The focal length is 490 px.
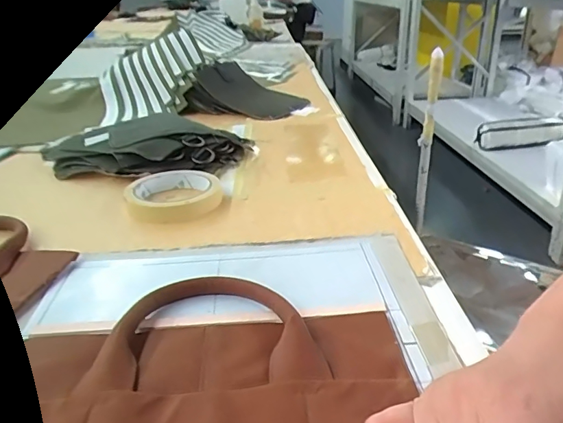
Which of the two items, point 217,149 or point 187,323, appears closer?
point 187,323

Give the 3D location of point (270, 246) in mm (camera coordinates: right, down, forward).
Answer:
(-9, 30, 419)

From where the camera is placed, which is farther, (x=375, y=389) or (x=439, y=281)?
(x=439, y=281)

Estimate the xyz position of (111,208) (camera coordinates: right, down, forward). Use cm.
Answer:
(-17.4, -0.3, 50.5)

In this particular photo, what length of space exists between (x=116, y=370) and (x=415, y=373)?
169 mm

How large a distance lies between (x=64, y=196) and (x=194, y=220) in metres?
0.18

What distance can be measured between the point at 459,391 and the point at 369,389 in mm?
69

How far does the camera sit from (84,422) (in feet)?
0.81

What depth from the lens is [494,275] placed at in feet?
2.74

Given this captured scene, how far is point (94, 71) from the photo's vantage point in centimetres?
172.2

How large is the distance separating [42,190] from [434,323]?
0.45 m

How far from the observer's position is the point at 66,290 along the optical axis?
1.238 ft

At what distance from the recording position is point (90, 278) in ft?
1.28

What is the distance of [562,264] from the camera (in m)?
1.84

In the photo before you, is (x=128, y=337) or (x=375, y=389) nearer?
(x=375, y=389)

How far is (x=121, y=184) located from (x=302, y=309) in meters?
0.31

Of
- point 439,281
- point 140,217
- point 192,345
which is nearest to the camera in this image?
point 192,345

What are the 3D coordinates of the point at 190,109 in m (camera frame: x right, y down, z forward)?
(-0.156, -0.174, 0.843)

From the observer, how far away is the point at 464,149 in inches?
83.48

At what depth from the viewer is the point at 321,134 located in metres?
0.73

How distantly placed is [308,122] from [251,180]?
25.6 cm

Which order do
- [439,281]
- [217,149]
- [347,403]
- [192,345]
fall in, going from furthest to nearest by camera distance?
[217,149]
[439,281]
[192,345]
[347,403]

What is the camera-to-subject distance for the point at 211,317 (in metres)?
0.33
